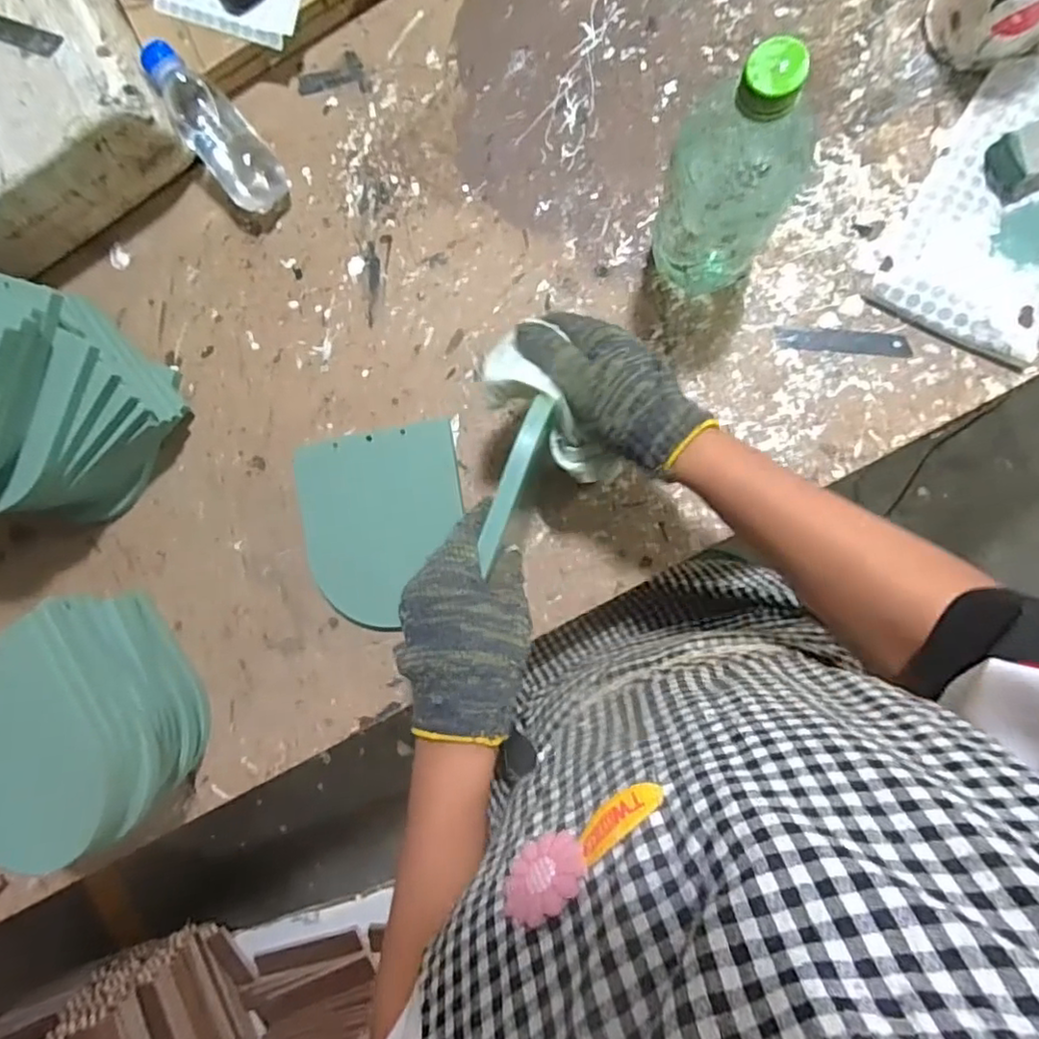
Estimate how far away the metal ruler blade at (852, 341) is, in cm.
47.7
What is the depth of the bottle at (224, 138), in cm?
52.4
